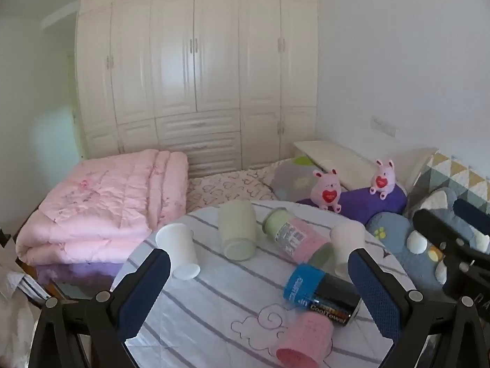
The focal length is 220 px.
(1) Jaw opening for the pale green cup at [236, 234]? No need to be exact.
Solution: 73 millimeters
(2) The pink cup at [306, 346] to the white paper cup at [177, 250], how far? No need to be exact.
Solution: 247 millimeters
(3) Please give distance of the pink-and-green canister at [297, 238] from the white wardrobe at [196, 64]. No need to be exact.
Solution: 1825 millimeters
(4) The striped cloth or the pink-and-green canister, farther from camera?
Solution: the pink-and-green canister
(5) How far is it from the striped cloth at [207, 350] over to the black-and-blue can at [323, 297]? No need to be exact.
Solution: 177 millimeters
